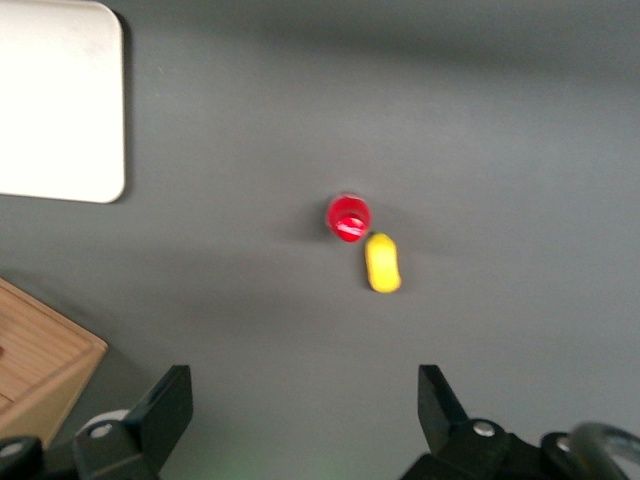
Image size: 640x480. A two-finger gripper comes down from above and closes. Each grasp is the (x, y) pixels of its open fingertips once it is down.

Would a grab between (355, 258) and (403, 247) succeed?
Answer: Yes

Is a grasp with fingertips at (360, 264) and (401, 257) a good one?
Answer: Yes

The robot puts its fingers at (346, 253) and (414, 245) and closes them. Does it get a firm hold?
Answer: No

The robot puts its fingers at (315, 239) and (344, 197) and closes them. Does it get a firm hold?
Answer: No

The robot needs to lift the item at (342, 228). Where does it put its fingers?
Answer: [[321, 225], [374, 208]]

